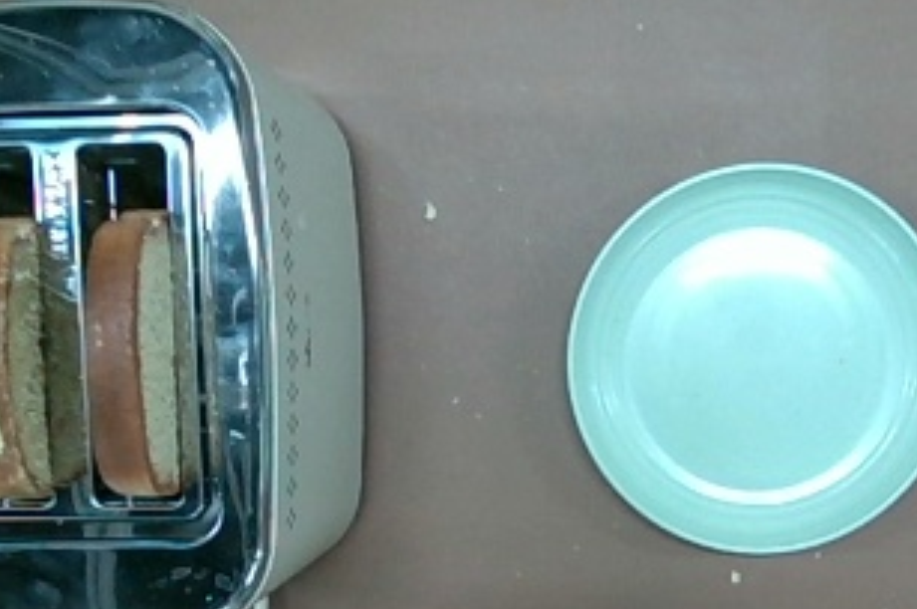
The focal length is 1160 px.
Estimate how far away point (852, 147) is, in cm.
59.7
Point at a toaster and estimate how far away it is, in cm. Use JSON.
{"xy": [64, 108], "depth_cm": 42.8}
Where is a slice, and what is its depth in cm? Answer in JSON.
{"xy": [129, 264], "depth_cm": 40.3}
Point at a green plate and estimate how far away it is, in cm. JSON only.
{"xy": [766, 356], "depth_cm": 60.3}
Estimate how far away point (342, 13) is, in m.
0.599
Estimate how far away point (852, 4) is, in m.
0.589
